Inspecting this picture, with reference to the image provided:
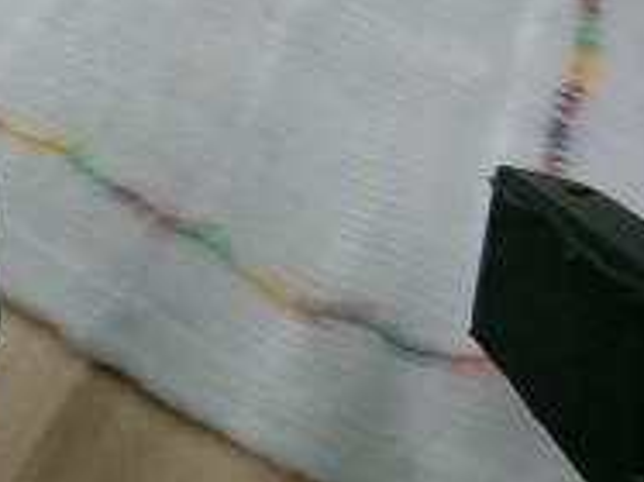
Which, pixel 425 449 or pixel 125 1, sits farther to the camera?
pixel 125 1

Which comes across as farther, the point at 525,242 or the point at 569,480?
the point at 569,480

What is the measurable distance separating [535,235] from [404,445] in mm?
46

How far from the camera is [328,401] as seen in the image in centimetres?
12.5

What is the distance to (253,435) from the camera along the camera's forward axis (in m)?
0.120

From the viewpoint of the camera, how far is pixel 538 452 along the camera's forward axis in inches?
5.09

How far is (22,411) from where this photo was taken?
114 mm

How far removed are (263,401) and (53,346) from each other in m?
0.036

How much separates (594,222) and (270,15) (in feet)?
0.294

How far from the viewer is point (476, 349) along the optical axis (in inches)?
5.29

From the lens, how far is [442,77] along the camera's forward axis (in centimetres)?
15.8

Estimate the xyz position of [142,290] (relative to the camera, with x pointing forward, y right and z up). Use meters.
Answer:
(0.126, -0.031, -0.009)

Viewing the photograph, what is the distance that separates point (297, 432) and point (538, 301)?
0.150ft

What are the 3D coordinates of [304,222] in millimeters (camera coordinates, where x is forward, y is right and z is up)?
(138, -4, 3)

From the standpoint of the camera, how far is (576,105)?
161mm

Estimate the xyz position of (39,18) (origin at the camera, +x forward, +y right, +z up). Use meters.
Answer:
(0.145, -0.058, 0.046)

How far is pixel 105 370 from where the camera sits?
119 mm

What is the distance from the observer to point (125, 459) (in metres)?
0.114

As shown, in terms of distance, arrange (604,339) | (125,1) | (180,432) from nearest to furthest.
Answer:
(604,339)
(180,432)
(125,1)

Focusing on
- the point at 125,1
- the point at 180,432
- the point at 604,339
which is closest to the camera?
the point at 604,339

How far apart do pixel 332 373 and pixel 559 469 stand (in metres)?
0.039

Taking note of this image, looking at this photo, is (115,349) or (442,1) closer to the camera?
(115,349)

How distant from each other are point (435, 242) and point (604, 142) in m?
0.043
